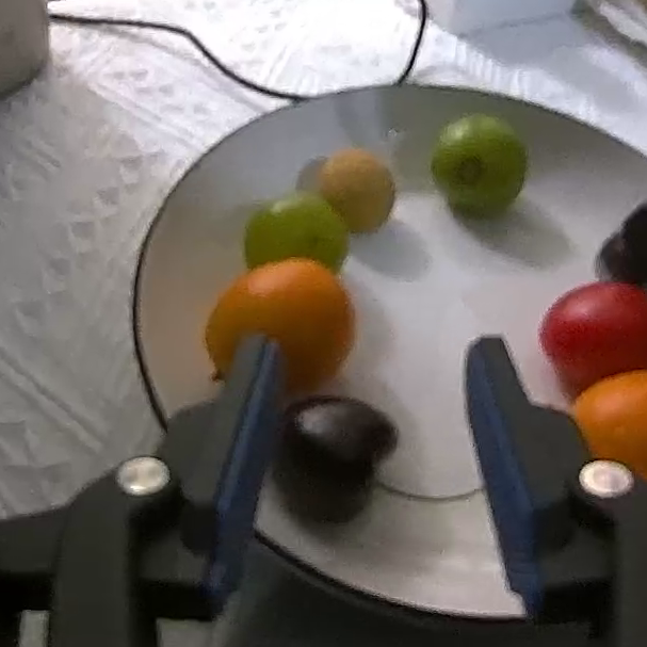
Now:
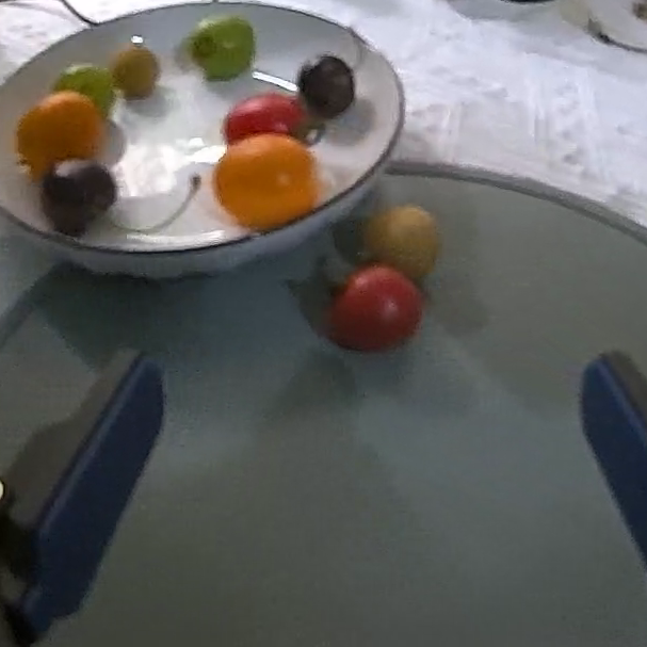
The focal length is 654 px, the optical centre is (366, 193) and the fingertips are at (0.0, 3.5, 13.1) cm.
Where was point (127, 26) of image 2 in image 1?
[329, 111]
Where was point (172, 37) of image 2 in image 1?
[388, 134]
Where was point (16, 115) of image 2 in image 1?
[204, 281]
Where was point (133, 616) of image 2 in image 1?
out of view
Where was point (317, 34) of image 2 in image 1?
[575, 146]
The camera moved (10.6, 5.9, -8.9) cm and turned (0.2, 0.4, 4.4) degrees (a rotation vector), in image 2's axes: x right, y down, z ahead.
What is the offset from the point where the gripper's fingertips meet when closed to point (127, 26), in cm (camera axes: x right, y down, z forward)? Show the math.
Same point in image 1: (329, 111)
Lens distortion: too large to triangulate
Estimated depth ≈ 30.9 cm
Right of the camera ≈ -12.1 cm
Down from the camera ≈ -8.5 cm
Offset = (right, down, depth) − fingertips = (-12.1, -8.5, 30.9) − (0.0, 3.5, 13.1) = (-12.1, -12.0, 17.8) cm
Between the fingers? no
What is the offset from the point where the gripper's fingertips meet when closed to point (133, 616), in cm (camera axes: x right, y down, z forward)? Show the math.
Same point in image 1: out of view, so can't triangulate
Estimated depth ≈ 13.9 cm
Right of the camera ≈ -6.2 cm
Down from the camera ≈ 11.3 cm
Offset = (right, down, depth) − fingertips = (-6.2, 11.3, 13.9) − (0.0, 3.5, 13.1) = (-6.2, 7.8, 0.8) cm
Between the fingers? no
